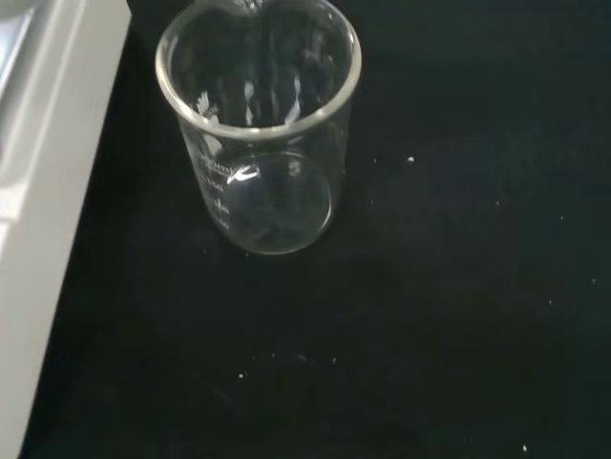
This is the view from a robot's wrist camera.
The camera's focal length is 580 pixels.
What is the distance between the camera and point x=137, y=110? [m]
0.303

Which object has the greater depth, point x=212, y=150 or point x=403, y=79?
point x=403, y=79

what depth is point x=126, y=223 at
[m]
0.273

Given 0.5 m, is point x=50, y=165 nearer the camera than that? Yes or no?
Yes

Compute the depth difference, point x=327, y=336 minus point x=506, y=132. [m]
-0.047

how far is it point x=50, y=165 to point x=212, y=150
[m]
0.082

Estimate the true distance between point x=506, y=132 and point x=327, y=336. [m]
0.140

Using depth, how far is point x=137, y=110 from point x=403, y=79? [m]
0.140

